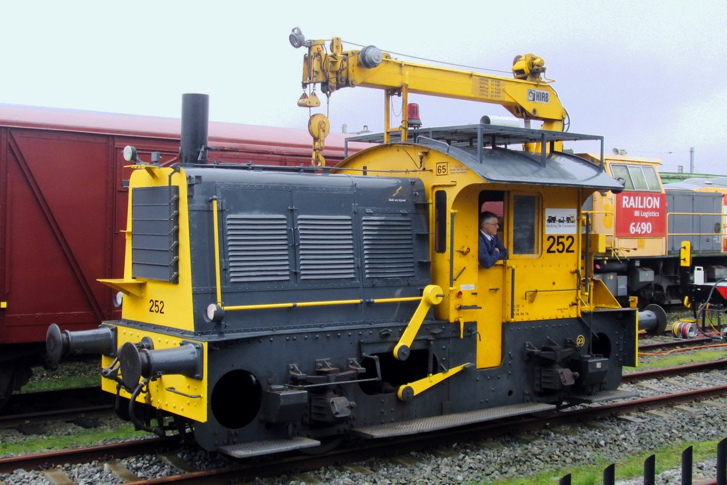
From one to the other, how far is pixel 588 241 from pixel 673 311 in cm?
1224

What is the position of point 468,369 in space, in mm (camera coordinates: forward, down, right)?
(7738, 1322, 1086)

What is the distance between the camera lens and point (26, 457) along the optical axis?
22.0ft

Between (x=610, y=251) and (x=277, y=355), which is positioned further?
(x=610, y=251)

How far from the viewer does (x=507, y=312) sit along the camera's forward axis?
805 cm

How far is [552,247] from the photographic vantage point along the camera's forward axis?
846cm

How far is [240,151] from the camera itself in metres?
10.8

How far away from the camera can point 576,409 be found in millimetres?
9414

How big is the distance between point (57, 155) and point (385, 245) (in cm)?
459

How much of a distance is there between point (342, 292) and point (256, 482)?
6.18 ft

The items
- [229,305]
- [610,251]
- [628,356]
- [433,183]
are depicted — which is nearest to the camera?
[229,305]

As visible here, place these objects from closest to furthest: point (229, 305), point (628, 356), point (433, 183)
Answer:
point (229, 305) < point (433, 183) < point (628, 356)

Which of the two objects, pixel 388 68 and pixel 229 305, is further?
pixel 388 68

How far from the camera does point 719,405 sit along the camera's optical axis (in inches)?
388

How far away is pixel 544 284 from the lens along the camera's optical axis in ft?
27.5

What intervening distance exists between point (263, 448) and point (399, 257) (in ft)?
7.92

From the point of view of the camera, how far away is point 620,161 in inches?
688

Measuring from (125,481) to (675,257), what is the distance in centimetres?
1638

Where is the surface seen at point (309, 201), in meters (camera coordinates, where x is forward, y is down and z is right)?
(7.07, -0.39, -0.51)

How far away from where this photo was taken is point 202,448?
7047mm

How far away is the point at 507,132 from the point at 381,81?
177cm

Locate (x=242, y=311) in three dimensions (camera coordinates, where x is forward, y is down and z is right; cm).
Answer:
(649, 60, -106)

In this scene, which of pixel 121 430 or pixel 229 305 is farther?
pixel 121 430
